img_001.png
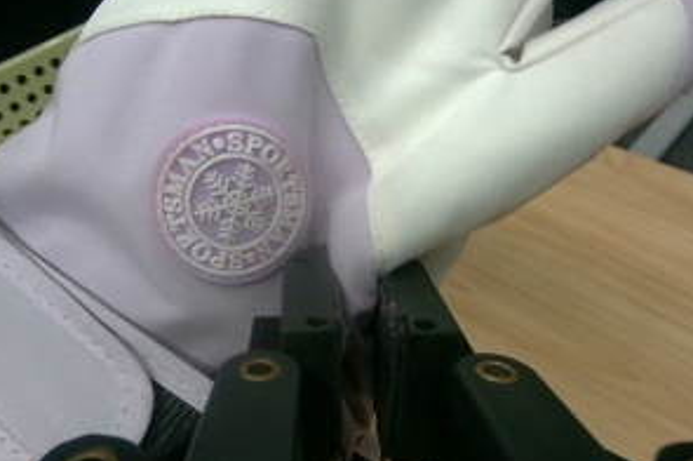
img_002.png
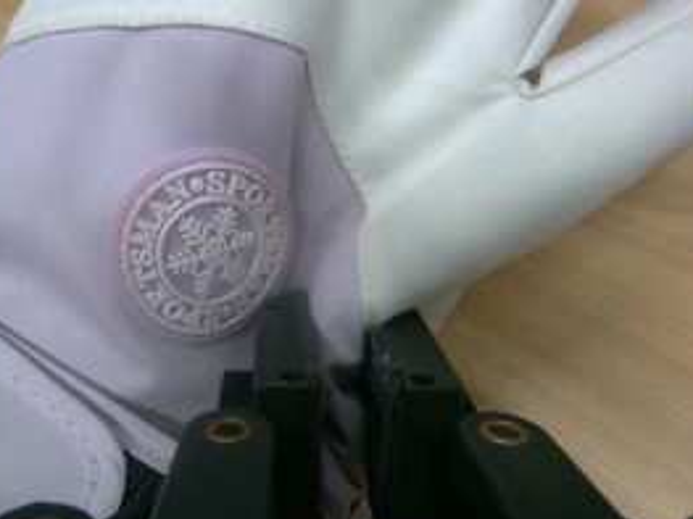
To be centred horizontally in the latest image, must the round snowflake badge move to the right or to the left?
Right

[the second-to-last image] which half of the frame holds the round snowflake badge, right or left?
Left

